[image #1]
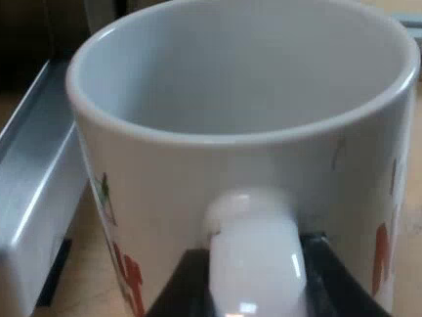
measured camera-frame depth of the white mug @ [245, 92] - 0.175 m
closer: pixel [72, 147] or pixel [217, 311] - pixel [217, 311]
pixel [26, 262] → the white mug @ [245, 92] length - 0.111 m
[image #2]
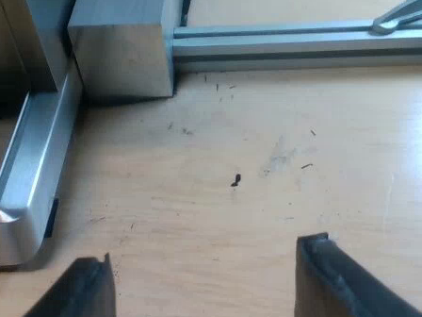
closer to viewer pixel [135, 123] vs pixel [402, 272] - pixel [402, 272]
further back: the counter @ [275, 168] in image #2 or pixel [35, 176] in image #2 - the counter @ [275, 168] in image #2
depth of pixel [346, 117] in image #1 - 0.113 m
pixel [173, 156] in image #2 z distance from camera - 0.466 m
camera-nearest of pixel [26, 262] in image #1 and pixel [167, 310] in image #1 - pixel [167, 310] in image #1
